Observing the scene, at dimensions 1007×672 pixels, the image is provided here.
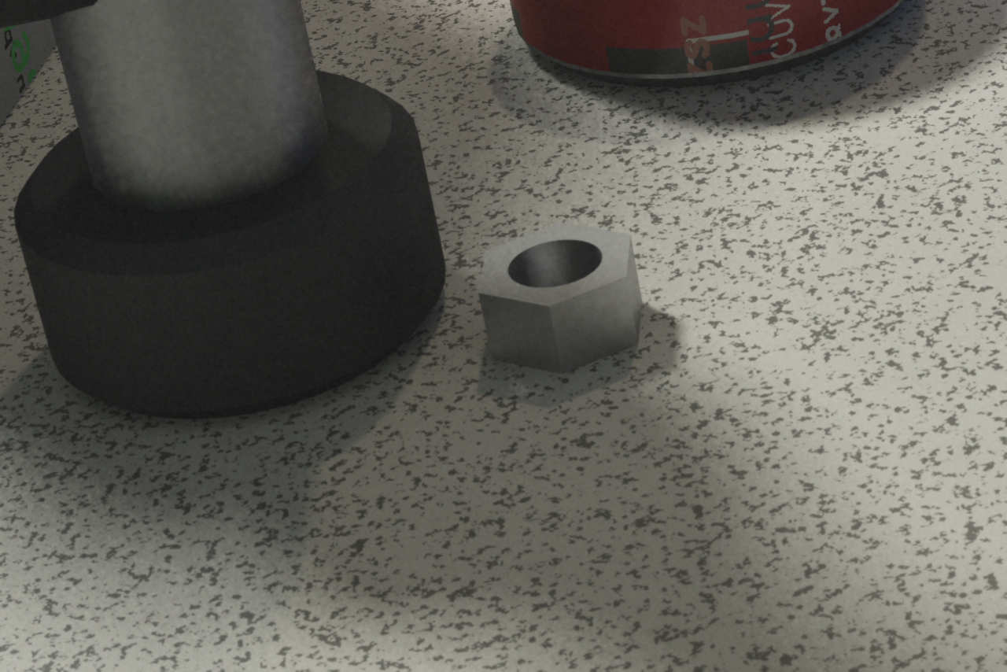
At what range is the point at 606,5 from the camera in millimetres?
639

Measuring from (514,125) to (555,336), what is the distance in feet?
0.326

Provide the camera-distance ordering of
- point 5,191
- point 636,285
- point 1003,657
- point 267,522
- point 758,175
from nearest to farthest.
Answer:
point 1003,657
point 267,522
point 636,285
point 758,175
point 5,191

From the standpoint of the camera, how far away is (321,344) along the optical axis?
559 mm

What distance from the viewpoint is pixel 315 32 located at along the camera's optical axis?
0.701m

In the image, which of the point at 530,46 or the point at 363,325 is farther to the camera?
the point at 530,46

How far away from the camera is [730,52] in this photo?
2.092 feet

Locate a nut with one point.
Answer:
[561,297]

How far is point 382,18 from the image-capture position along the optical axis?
70.1 centimetres

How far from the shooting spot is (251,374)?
21.97 inches

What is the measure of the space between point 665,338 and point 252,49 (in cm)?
8.6

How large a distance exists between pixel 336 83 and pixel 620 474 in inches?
4.16

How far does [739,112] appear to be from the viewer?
63.4 cm

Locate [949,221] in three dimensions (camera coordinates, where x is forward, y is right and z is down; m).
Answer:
(0.582, 0.079, -0.020)

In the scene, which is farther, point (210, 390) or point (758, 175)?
point (758, 175)

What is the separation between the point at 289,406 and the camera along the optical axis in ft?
1.858

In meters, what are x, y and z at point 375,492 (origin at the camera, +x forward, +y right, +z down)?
(0.537, -0.021, 0.026)
